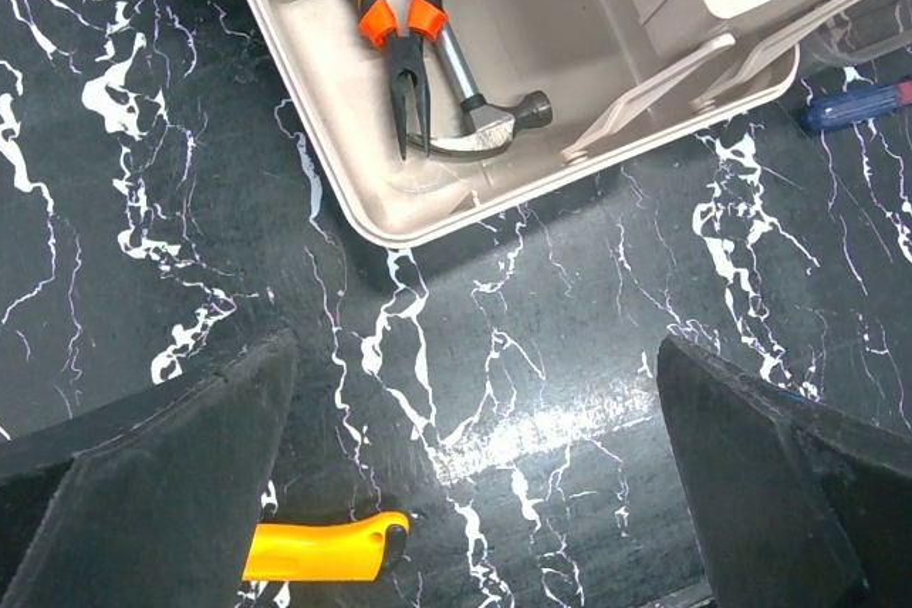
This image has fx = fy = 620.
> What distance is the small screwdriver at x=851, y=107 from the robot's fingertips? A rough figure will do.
Around 36 centimetres.
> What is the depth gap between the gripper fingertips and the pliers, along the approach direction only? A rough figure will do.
Around 23 centimetres.
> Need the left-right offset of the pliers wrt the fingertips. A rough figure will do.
Left 3 centimetres.
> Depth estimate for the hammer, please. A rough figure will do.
Around 34 centimetres.
